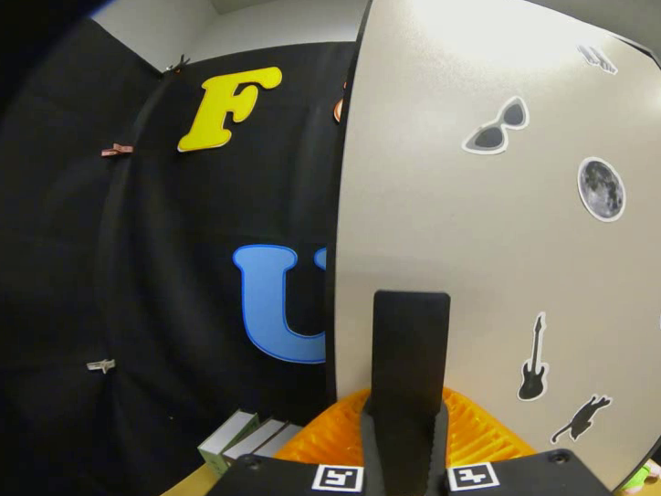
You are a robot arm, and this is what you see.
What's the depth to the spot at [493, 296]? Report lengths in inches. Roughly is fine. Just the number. 5
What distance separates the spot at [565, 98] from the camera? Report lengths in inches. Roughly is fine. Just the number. 5
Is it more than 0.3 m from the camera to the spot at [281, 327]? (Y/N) Y
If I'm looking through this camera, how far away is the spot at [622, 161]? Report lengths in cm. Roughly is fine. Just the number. 12
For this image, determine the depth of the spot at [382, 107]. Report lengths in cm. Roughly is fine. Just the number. 16
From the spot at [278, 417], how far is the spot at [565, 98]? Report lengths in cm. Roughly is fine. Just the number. 85
